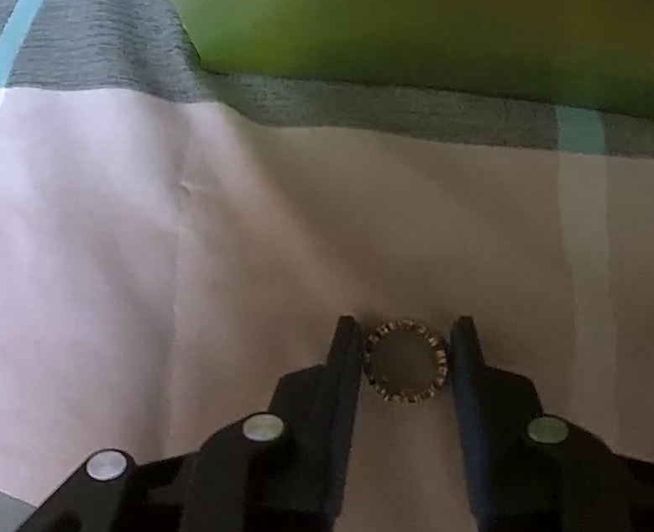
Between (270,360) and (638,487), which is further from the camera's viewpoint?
(270,360)

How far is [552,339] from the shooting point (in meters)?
0.128

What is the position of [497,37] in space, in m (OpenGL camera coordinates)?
(0.039, 0.053, -0.108)

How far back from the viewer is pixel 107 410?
0.132 m

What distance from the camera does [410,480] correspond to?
0.409 feet

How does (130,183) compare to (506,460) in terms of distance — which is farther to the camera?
(130,183)

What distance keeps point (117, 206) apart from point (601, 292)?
5.47 inches

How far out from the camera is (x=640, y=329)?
0.126 meters

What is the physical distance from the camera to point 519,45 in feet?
0.360

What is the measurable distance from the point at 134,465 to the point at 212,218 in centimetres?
7.6

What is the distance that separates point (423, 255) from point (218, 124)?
0.222ft

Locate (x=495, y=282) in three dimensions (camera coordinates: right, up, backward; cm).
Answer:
(4.4, -0.5, -13.1)

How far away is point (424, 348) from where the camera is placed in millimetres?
128

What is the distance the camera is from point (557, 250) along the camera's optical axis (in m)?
0.131

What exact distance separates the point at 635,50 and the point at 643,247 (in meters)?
0.058

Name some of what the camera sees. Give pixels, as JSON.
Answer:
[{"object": "small studded ring", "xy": [405, 361]}]

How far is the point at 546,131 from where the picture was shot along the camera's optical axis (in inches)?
5.33

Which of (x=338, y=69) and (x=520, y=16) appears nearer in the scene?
(x=520, y=16)
